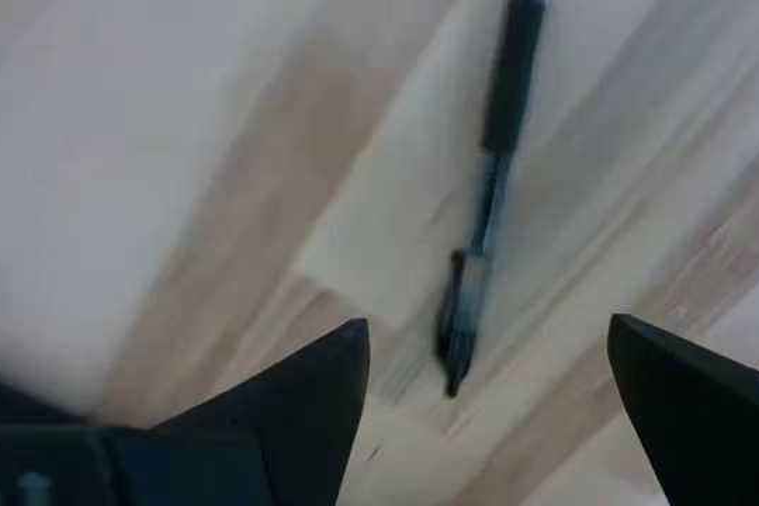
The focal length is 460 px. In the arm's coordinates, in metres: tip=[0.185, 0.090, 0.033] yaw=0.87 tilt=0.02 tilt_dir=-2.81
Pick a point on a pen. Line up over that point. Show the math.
Pen: pixel (481, 211)
Where the gripper would land: (478, 269)
Error right in the picture ≈ 0.000 m
Error up in the picture ≈ 0.020 m
Picture right, in the arm's axes = (cos(yaw), sin(yaw)) = (cos(0.87), sin(0.87)) = (0.645, 0.764)
Picture up, in the arm's axes = (-sin(yaw), cos(yaw)) = (-0.764, 0.645)
Move = error right · picture right + error up · picture up = 0.000 · (0.645, 0.764) + 0.020 · (-0.764, 0.645) = (-0.015, 0.013) m
New position = tip + move = (0.185, 0.090) + (-0.015, 0.013) = (0.170, 0.103) m
Distance to move = √((-0.015)² + 0.013²) = 0.01985 m
Lined up before moving (within 0.02 m)? 0.01985 < 0.02, so yes
